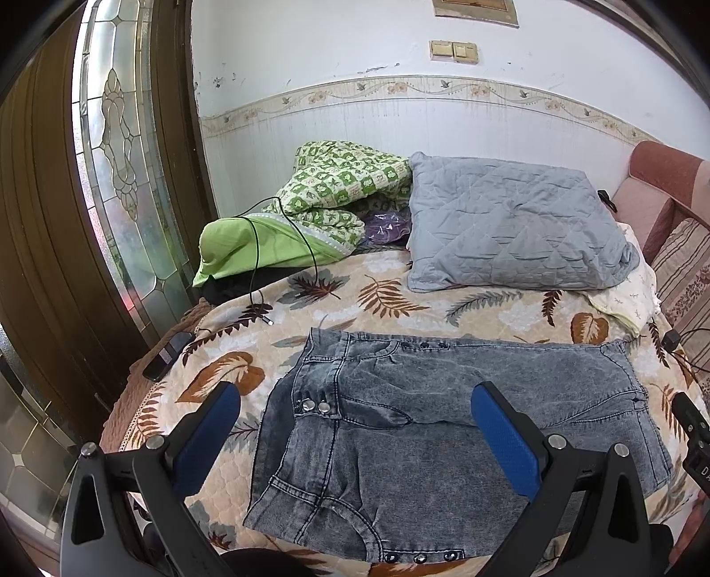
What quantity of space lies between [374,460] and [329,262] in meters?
0.51

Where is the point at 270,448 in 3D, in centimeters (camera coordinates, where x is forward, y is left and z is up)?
(29.1, 10.3, -17.7)

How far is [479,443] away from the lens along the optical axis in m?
0.28

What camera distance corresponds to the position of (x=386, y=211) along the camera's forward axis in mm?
809

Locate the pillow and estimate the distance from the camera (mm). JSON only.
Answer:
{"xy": [510, 231], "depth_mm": 529}

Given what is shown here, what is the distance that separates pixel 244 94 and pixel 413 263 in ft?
3.27

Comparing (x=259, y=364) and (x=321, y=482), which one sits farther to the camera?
(x=259, y=364)

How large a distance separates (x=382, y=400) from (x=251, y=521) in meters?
0.22

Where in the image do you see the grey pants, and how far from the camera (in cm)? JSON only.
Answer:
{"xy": [444, 426], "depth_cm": 30.1}

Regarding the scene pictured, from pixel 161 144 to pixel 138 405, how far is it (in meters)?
0.91

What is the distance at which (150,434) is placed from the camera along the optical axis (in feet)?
1.01

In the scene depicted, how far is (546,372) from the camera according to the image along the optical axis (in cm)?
35.1

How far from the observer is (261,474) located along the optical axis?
0.26 metres

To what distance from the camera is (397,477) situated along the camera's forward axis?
246 millimetres

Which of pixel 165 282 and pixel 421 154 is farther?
pixel 165 282

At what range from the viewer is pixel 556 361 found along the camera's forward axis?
359 millimetres

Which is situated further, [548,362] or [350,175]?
[350,175]

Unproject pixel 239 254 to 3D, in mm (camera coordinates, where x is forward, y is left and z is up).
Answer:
(607, 274, 120)

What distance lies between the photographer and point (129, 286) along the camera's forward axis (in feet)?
2.22
